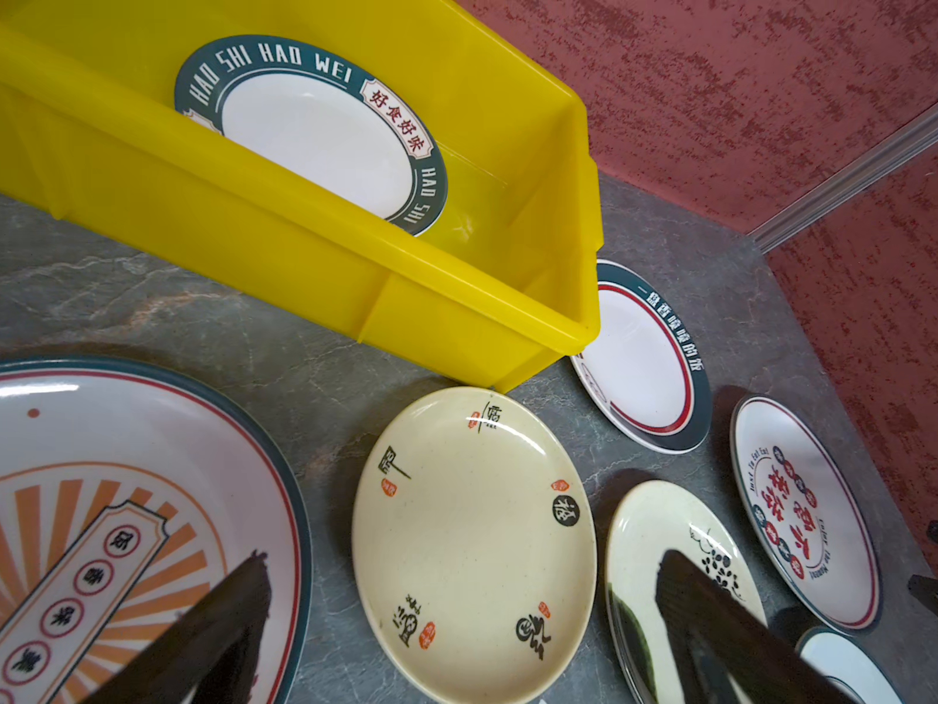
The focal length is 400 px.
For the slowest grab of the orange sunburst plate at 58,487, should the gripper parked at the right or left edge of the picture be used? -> right
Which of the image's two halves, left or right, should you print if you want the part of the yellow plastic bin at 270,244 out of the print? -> right
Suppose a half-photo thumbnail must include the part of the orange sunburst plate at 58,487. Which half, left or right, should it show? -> left
